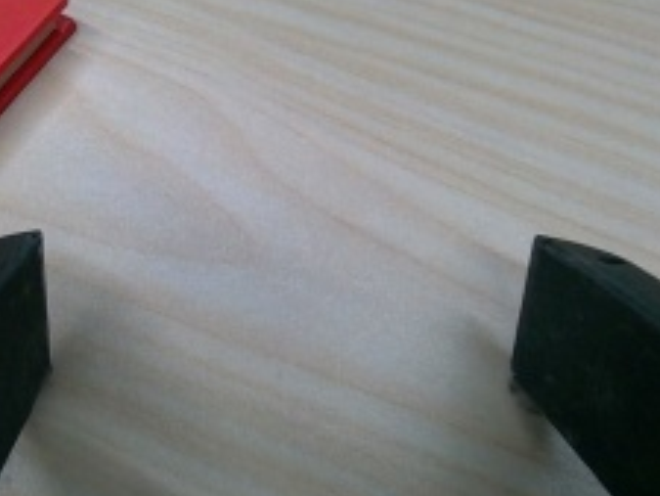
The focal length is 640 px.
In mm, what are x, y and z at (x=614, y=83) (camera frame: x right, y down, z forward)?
(58, -35, 144)

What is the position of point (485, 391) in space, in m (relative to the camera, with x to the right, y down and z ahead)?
(0.024, 0.023, 0.108)

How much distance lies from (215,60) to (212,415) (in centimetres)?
7.4

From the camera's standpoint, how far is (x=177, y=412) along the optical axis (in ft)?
0.319

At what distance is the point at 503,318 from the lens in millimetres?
114

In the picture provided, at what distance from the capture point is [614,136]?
0.449ft

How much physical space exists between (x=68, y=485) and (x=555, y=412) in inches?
2.70

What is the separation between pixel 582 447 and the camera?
8.4 centimetres

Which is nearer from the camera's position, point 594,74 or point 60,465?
point 60,465

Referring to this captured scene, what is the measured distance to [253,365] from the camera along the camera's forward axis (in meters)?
0.103

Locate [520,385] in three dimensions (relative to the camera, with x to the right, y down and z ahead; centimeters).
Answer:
(3.0, 2.2, 10.9)

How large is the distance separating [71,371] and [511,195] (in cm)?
8.5

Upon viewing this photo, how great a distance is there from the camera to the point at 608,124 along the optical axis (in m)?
0.138

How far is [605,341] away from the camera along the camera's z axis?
0.078m

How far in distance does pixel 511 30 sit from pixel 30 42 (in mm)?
103

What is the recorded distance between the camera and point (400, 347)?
0.109m

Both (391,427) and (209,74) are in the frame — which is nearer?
(391,427)

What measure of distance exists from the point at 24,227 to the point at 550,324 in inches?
3.36

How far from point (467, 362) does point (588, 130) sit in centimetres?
5.8

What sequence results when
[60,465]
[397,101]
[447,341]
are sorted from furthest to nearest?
[397,101] > [447,341] > [60,465]

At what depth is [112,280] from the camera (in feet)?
0.346

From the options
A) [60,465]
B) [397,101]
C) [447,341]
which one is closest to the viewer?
[60,465]
